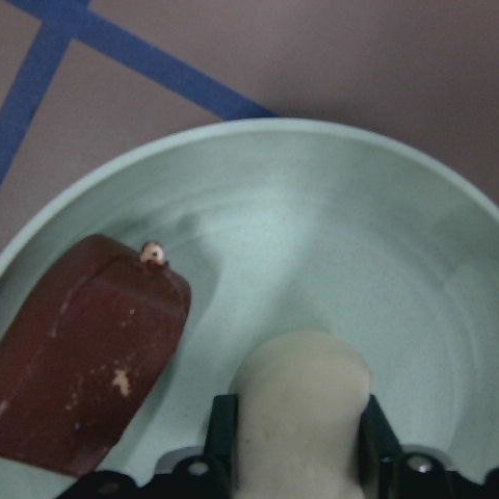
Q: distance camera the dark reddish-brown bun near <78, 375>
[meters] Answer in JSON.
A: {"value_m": 0.118}
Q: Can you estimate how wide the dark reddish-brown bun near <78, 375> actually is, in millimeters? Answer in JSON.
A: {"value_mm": 40}
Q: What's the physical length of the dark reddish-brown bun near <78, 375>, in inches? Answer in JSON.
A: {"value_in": 2.2}
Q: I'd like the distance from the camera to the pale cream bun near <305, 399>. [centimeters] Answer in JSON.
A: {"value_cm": 13.6}
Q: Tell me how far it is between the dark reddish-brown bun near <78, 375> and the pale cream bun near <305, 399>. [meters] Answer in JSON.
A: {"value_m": 0.061}
